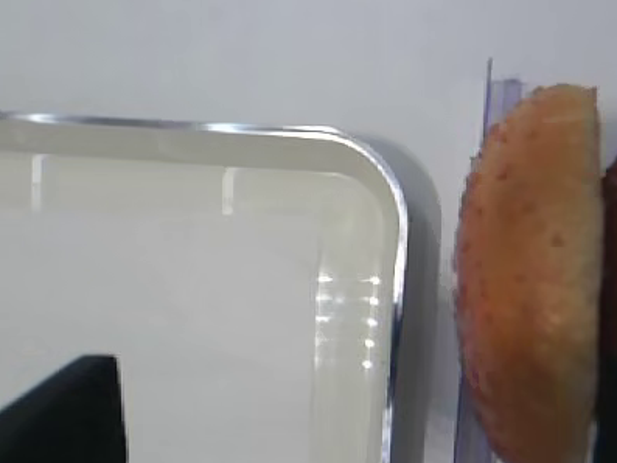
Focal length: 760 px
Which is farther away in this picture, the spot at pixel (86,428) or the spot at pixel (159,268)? The farther one is the spot at pixel (159,268).
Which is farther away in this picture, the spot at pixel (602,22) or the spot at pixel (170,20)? The farther one is the spot at pixel (170,20).
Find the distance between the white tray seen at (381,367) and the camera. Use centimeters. About 24.4 cm.
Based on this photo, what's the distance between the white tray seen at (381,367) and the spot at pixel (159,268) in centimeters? About 8.3 cm.
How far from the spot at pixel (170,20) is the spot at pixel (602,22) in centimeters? My estimate is 14.3 cm.
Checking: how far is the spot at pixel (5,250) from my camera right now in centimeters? About 27.8 cm from the camera.
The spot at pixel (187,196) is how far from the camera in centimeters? I'd estimate 26.3 cm.
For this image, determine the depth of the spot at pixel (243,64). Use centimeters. 26.1 cm, roughly.
